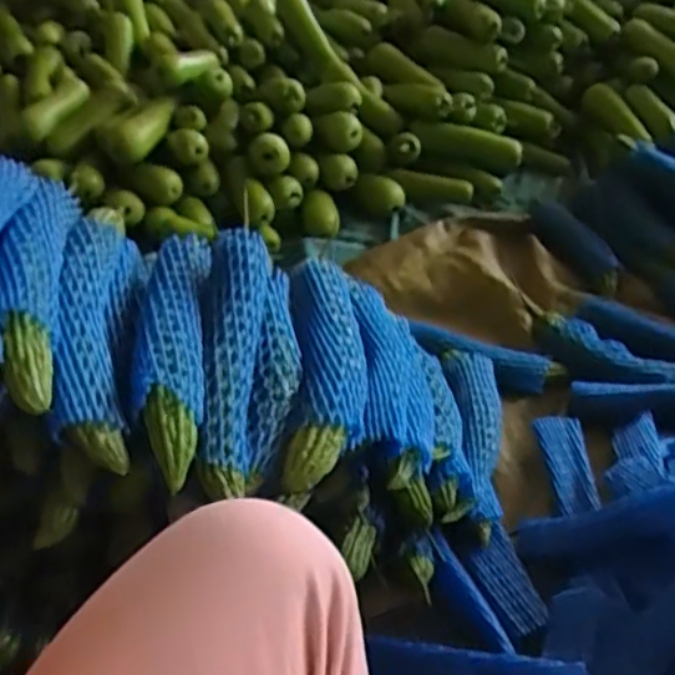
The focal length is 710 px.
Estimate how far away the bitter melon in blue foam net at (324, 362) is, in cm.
69.0
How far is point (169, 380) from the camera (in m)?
0.60
